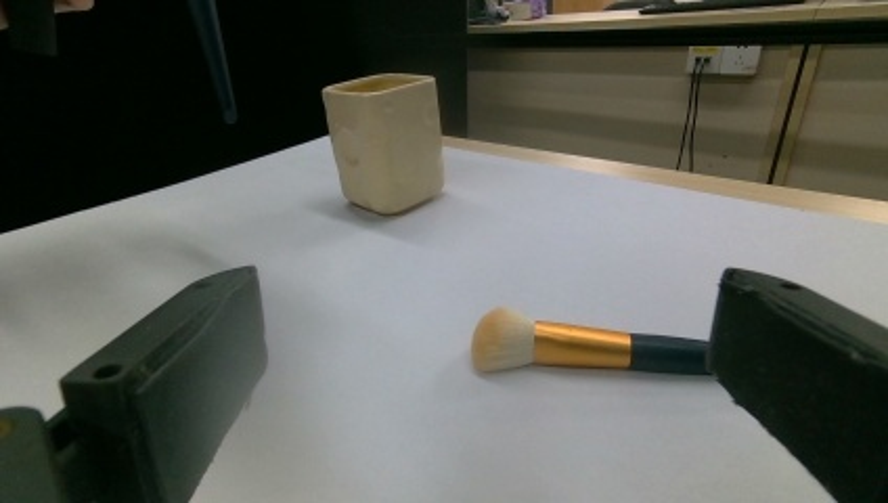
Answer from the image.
1. If I want a cropped picture showing the cream square cup near x=380, y=107 without the brush near x=516, y=340, should I cut from the left or right side?
Right
2. Wedging a spacer between the brush near x=516, y=340 and the cream square cup near x=380, y=107, should it be placed just left or right of the cream square cup near x=380, y=107 in the image?
Right
